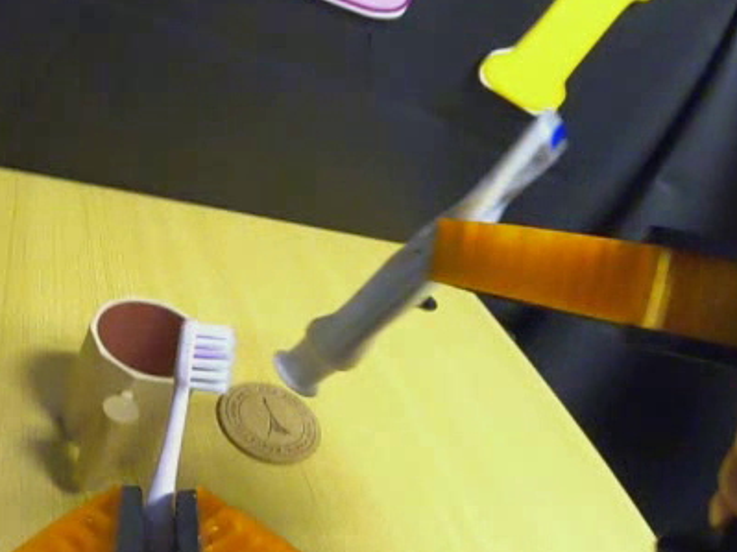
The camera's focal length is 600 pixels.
Guess how far the spot at pixel 261,287 is from the lens.
Answer: 0.62 m
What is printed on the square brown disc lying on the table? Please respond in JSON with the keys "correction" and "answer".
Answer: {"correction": "The brown disc is round, not square.", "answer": "It bears a dark emblem in the centre with markings around its rim."}
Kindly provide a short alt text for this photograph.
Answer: A toothbrush held by a gripper above a wooden table.
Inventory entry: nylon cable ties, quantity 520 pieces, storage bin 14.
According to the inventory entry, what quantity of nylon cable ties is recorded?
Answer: The recorded quantity is 520 pieces.
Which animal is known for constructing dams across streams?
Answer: The beaver.
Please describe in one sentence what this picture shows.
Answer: A gripper holds a white toothbrush over a light wooden table bearing a mug and a round brown disc, while an orange-fingered gripper holds a blurred, pale tube-like object nearby.
